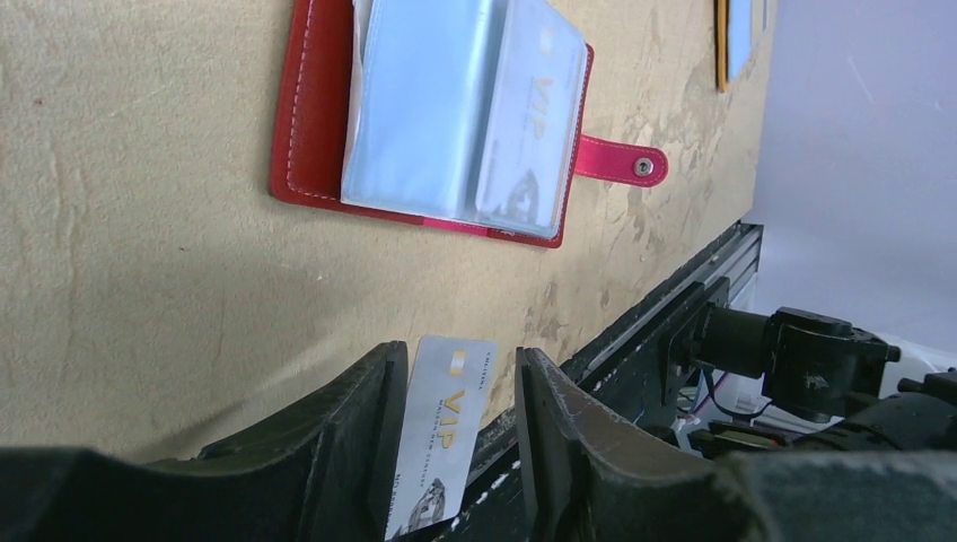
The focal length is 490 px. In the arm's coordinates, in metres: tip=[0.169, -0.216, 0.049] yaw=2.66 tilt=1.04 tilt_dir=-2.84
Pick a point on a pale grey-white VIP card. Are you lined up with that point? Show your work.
Pale grey-white VIP card: pixel (453, 369)
Spot straight below the gripper: (372, 327)
Error right in the image: about 0.044 m
Error up in the image: about -0.030 m
Image right, in the arm's axes = (cos(yaw), sin(yaw)) = (cos(2.66), sin(2.66)) = (-0.886, 0.463)
Image up, in the arm's axes = (-sin(yaw), cos(yaw)) = (-0.463, -0.886)
Move = error right * image right + error up * image up = 0.044 * (-0.886, 0.463) + (-0.030) * (-0.463, -0.886) = (-0.025, 0.047) m
Goal = tip + move = (0.169, -0.216) + (-0.025, 0.047) = (0.144, -0.169) m
Distance to move = sqrt((-0.025)^2 + 0.047^2) = 0.053 m
Lined up (within 0.02 m)? 0.053 >= 0.02, so no
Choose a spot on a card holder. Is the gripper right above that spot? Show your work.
Card holder: pixel (324, 53)
Spot straight below the gripper: (372, 327)
Error right in the image: about -0.021 m
Error up in the image: about 0.087 m
Image right, in the arm's axes = (cos(yaw), sin(yaw)) = (cos(2.66), sin(2.66)) = (-0.886, 0.463)
Image up, in the arm's axes = (-sin(yaw), cos(yaw)) = (-0.463, -0.886)
Move = error right * image right + error up * image up = -0.021 * (-0.886, 0.463) + 0.087 * (-0.463, -0.886) = (-0.022, -0.087) m
Goal = tip + move = (0.169, -0.216) + (-0.022, -0.087) = (0.147, -0.303) m
Distance to move = sqrt((-0.022)^2 + (-0.087)^2) = 0.090 m
Lined up (within 0.02 m)? 0.090 >= 0.02, so no
